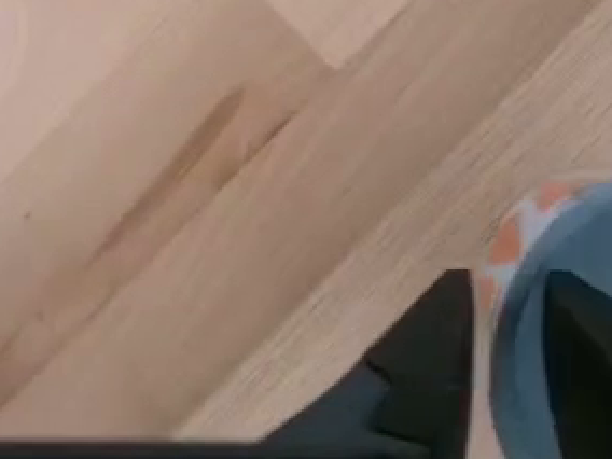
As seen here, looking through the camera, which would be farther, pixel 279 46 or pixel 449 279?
pixel 279 46

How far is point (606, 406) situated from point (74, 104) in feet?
0.615

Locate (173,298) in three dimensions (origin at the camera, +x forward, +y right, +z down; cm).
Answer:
(22.1, -3.8, 2.0)

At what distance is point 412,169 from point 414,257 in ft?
0.161

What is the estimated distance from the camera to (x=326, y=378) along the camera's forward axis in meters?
0.168

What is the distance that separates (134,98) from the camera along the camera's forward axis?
0.717 feet

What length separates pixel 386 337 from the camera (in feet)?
0.271

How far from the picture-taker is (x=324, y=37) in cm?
20.7

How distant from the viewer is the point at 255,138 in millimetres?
213

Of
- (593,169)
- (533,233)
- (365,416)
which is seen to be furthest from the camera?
(593,169)

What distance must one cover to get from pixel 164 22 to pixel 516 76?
4.13 inches

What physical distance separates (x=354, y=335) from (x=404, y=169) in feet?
0.198

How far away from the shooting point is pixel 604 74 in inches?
5.98

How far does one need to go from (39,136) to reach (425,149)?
0.375 feet

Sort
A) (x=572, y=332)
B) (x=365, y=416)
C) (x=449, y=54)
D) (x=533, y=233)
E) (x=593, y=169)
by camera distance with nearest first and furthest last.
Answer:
(x=365, y=416), (x=572, y=332), (x=533, y=233), (x=593, y=169), (x=449, y=54)

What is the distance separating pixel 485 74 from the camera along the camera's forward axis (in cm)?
19.9

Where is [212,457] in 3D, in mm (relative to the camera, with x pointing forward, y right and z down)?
(36, -4, 11)

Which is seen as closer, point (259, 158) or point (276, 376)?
point (276, 376)

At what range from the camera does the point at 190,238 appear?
8.60 inches

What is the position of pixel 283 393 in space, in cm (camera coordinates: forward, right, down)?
(17.0, -0.4, 3.8)

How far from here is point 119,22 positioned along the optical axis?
21.8 cm

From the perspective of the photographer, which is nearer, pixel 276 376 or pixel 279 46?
pixel 276 376

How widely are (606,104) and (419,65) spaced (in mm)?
65
